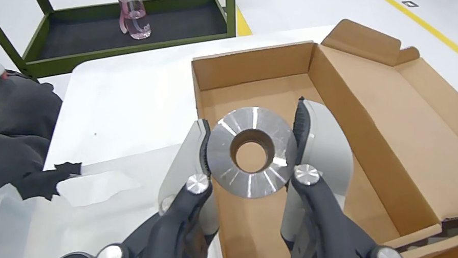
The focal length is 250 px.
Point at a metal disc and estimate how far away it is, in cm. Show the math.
Location: (229, 178)
Endpoints: (242, 197), (259, 108)
Size in the image = √((259 − 242)² + (197 − 108)²) = 91 px
True size ≈ 4.1 cm
Distance = focal length × true size ÷ size in the image = 250 × 4.1 ÷ 91 = 11.3 cm
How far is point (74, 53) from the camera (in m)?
0.799
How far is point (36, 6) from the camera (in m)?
1.870
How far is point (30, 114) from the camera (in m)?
0.554
